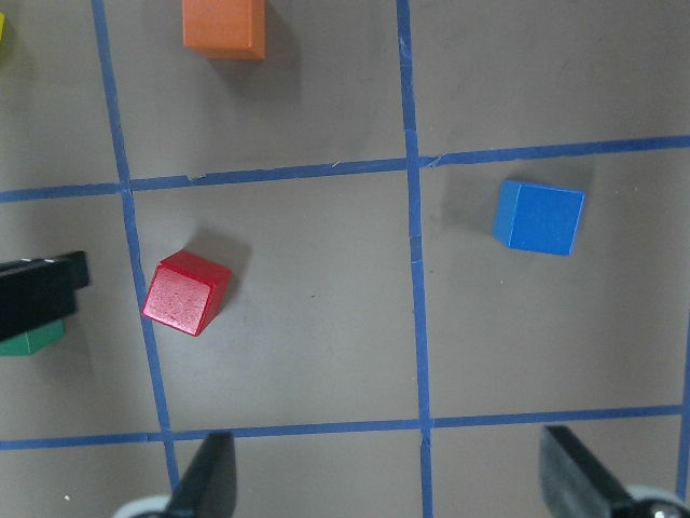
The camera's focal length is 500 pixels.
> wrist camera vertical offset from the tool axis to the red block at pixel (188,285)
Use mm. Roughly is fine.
up 11 millimeters
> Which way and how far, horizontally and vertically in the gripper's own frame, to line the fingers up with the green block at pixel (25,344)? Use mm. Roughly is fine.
left 279 millimeters; down 41 millimeters
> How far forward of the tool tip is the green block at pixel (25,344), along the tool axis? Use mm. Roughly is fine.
248 millimeters
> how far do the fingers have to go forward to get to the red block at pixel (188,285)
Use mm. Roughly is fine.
236 millimeters
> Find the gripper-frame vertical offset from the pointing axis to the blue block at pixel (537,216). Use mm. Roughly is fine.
up 65 millimeters
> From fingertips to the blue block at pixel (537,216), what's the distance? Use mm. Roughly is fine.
263 millimeters
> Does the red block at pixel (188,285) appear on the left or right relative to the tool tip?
left
